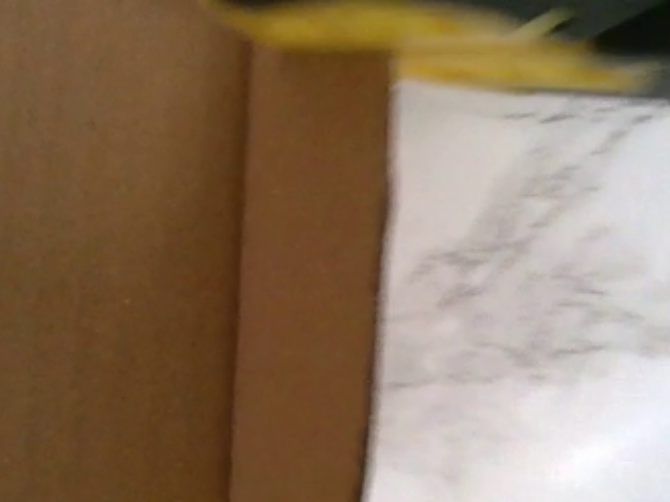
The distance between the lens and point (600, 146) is 180 mm.
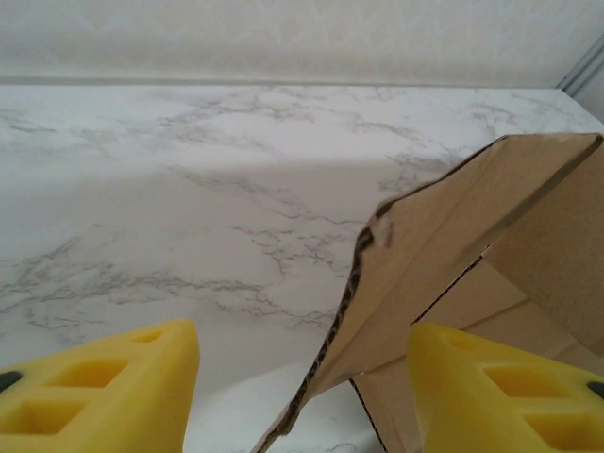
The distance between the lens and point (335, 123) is 409 mm.
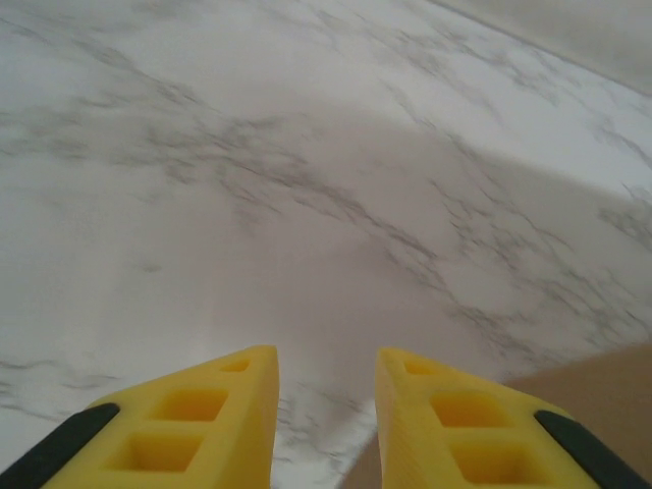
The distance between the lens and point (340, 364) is 202 mm.
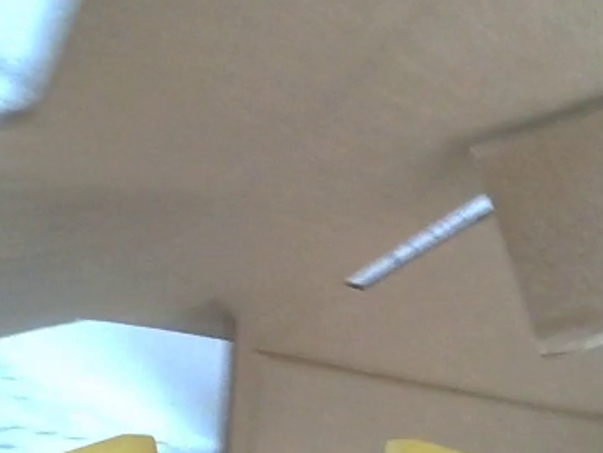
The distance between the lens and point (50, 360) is 219 mm.
